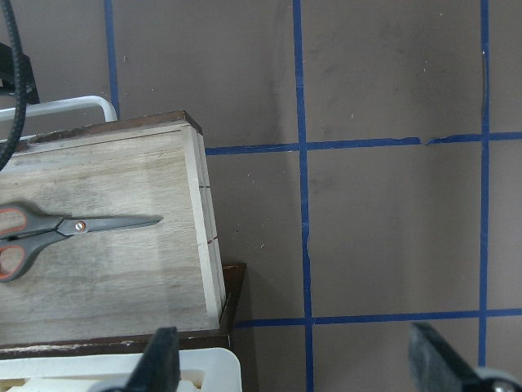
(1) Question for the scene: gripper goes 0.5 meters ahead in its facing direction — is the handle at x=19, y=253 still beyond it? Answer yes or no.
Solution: No
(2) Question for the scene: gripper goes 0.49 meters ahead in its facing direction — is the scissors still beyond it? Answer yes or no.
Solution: No
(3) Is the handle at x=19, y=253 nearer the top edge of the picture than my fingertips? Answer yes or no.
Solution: Yes
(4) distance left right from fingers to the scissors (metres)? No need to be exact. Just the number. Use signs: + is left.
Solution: 0.25
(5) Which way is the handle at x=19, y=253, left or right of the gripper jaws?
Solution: left
